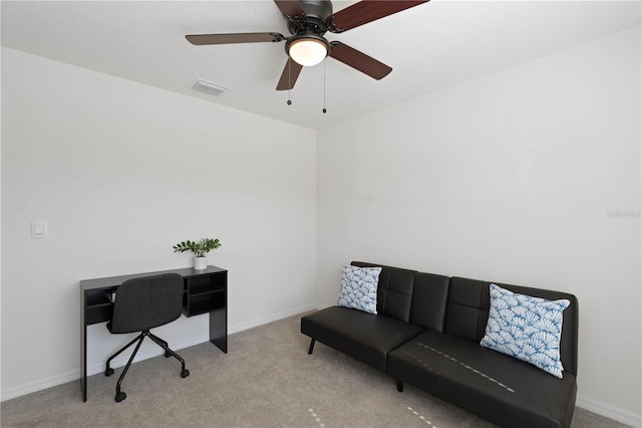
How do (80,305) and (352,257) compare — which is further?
(352,257)

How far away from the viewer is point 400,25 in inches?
75.1

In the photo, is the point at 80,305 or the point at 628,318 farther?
the point at 80,305

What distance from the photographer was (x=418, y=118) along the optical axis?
306 cm

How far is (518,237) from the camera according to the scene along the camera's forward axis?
7.86 ft

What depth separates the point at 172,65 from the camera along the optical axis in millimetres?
2439

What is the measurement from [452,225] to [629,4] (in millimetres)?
1782

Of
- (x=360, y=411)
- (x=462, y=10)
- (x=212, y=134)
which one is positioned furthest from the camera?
(x=212, y=134)

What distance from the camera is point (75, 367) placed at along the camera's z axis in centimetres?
246

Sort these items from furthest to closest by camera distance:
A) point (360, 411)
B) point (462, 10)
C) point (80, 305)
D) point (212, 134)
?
point (212, 134)
point (80, 305)
point (360, 411)
point (462, 10)

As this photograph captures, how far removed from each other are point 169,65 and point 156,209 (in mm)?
1296

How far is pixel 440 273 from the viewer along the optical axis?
2.88 metres

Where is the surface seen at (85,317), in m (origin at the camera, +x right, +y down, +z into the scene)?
(-1.73, 0.76, 2.20)

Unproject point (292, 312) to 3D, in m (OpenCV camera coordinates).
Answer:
(-0.38, 1.32, 4.00)

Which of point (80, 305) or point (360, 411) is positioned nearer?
point (360, 411)

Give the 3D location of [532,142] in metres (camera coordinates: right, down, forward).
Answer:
(1.65, -0.56, 2.34)

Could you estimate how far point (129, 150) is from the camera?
8.98ft

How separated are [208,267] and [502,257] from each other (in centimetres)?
274

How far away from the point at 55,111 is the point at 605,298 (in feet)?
14.1

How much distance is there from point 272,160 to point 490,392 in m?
3.11

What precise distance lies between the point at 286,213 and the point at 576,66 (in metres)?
3.09

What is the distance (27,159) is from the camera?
2289 millimetres

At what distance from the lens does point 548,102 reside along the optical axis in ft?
7.43
